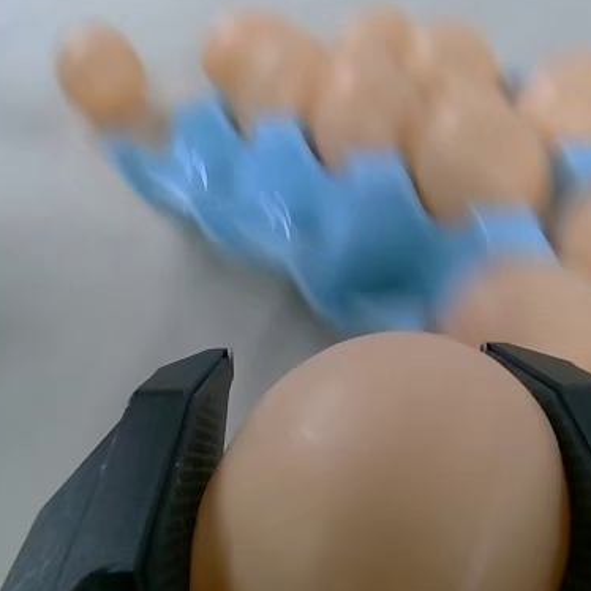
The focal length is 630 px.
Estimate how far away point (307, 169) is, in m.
0.22
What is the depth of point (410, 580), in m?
0.06
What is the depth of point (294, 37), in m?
0.26
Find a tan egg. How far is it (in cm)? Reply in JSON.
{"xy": [378, 555], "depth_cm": 6.3}
